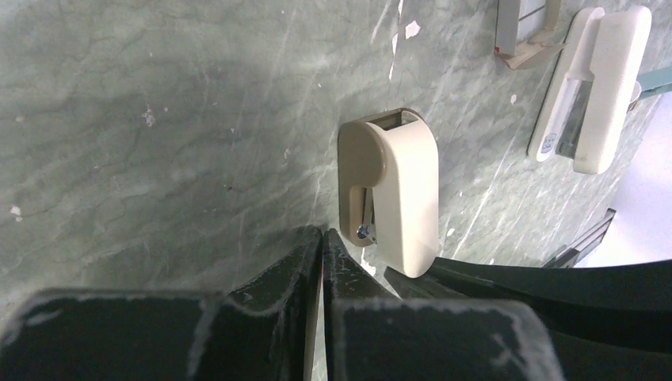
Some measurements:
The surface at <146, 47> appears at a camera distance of 9cm.
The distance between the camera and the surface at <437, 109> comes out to 17cm.
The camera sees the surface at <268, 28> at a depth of 10cm.
